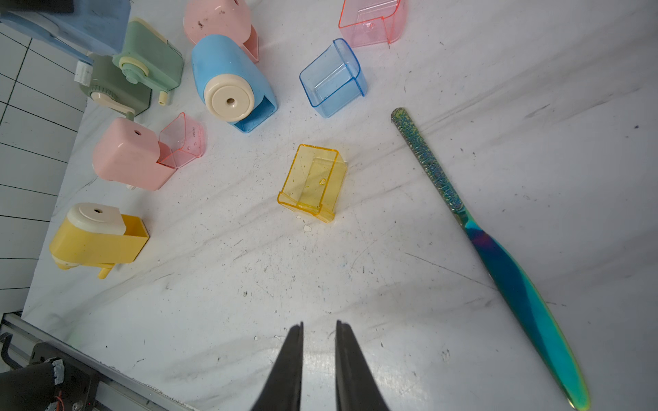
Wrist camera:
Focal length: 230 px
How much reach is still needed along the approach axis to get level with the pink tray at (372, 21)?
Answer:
0.243 m
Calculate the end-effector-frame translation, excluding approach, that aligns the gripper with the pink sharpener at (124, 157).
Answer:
left 0.247 m; up 0.009 m
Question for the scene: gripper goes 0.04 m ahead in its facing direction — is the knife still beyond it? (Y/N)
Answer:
Y
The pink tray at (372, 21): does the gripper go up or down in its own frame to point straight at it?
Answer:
up
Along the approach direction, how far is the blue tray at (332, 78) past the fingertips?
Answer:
0.230 m
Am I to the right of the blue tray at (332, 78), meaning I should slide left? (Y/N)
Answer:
N
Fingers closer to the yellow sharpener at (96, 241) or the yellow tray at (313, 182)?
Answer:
the yellow tray
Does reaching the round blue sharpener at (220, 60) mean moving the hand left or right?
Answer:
left
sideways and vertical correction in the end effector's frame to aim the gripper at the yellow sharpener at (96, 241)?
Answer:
left 0.279 m; down 0.078 m
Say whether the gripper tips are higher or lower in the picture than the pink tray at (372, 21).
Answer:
lower
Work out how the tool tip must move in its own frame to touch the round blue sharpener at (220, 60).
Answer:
left 0.098 m; up 0.105 m; forward 0.194 m
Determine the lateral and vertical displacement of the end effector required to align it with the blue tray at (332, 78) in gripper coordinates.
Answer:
right 0.013 m; up 0.092 m
